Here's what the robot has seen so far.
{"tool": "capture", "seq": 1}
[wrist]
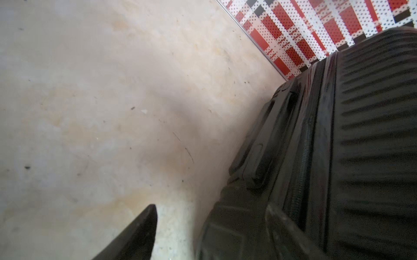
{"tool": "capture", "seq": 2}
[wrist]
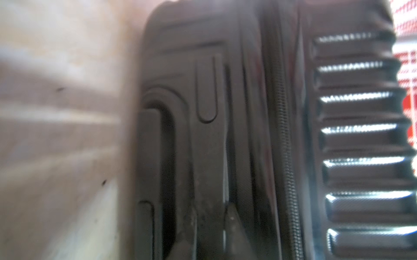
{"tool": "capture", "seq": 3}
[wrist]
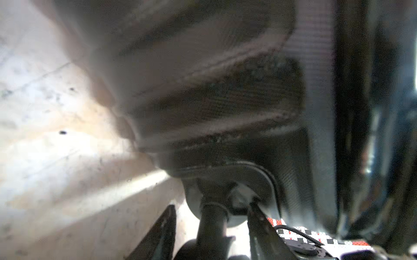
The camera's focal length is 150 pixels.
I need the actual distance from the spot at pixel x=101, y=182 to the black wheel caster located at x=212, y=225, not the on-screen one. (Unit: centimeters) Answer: 6.2 cm
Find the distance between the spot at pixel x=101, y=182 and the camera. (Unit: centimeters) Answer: 7.0 cm
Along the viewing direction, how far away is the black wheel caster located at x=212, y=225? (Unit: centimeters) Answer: 8.4 cm
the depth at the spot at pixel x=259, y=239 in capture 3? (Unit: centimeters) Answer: 7.0 cm
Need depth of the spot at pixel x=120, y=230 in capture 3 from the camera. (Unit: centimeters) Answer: 7.5 cm
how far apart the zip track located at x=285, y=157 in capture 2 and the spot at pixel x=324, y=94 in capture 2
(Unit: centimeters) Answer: 4.3 cm
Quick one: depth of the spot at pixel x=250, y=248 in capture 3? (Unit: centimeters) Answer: 8.5 cm
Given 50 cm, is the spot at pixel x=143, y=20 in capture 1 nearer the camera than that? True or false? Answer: true
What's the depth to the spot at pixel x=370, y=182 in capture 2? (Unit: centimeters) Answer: 8.5 cm
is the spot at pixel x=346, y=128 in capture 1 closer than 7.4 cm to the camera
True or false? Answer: false
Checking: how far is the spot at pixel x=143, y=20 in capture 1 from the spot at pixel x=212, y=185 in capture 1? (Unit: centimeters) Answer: 24.1 cm
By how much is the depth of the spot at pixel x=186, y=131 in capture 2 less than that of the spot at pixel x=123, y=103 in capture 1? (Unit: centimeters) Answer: 6.4 cm
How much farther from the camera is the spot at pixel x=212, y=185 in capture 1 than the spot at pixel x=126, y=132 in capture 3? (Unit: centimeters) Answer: 11.5 cm
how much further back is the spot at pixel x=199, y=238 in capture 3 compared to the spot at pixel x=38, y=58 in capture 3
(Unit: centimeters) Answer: 2.6 cm
